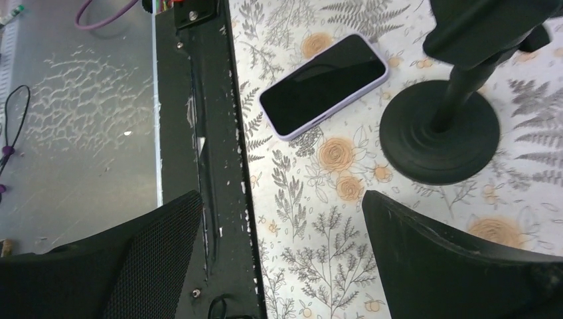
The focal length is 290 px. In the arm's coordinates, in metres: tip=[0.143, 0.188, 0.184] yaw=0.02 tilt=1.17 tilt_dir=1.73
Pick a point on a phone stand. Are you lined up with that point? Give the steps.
Phone stand: at (439, 125)
Spot straight below the gripper: (333, 221)
Gap right in the image ≈ 0.111 m
Gap up in the image ≈ 0.085 m
Image right, in the arm's axes = (cos(yaw), sin(yaw)) = (cos(0.02), sin(0.02)) = (1.000, 0.020)
Image up, in the arm's axes = (-sin(yaw), cos(yaw)) = (-0.020, 1.000)
Move = gap right × image right + gap up × image up = 0.111 × (1.000, 0.020) + 0.085 × (-0.020, 1.000) = (0.109, 0.087) m
Target = tip + move = (0.143, 0.188) + (0.109, 0.087) = (0.252, 0.275) m
Distance to move = √(0.109² + 0.087²) = 0.139 m
Lined up (within 0.02 m)? 0.139 ≥ 0.02, so no
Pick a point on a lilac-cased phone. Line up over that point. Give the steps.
Lilac-cased phone: at (286, 137)
Spot straight below the gripper: (333, 221)
Gap right in the image ≈ -0.048 m
Gap up in the image ≈ 0.098 m
Image right, in the arm's axes = (cos(yaw), sin(yaw)) = (cos(0.02), sin(0.02)) = (1.000, 0.020)
Image up, in the arm's axes = (-sin(yaw), cos(yaw)) = (-0.020, 1.000)
Move = gap right × image right + gap up × image up = -0.048 × (1.000, 0.020) + 0.098 × (-0.020, 1.000) = (-0.050, 0.097) m
Target = tip + move = (0.143, 0.188) + (-0.050, 0.097) = (0.093, 0.285) m
Distance to move = √((-0.050)² + 0.097²) = 0.109 m
Lined up already (within 0.02 m)? 0.109 ≥ 0.02, so no
